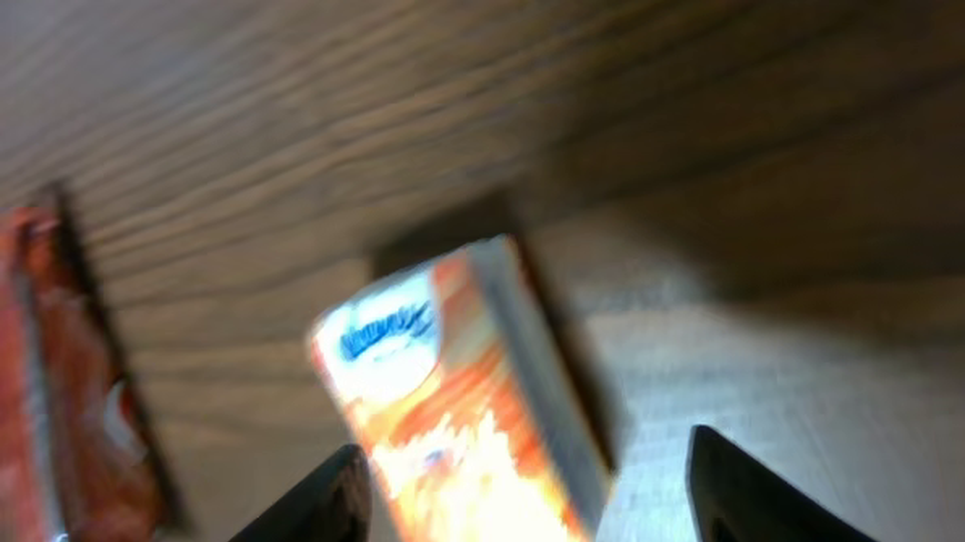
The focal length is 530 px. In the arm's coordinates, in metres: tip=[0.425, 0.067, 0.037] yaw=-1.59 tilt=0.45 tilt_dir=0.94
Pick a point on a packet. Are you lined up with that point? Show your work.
Packet: pixel (437, 361)
Going straight down, the gripper lands at: (565, 412)
Gap right in the picture ≈ -0.022 m
Gap up in the picture ≈ 0.017 m
Picture right, in the arm's axes = (cos(yaw), sin(yaw)) = (cos(-1.59), sin(-1.59)) = (-0.019, -1.000)
Picture up, in the arm's axes = (-sin(yaw), cos(yaw)) = (1.000, -0.019)
Move = gap right × picture right + gap up × picture up = -0.022 × (-0.019, -1.000) + 0.017 × (1.000, -0.019) = (0.017, 0.022) m
Target = tip + move = (0.425, 0.067) + (0.017, 0.022) = (0.442, 0.089) m
Distance to move = √(0.017² + 0.022²) = 0.028 m
Lined up (within 0.02 m)? 0.028 ≥ 0.02, so no
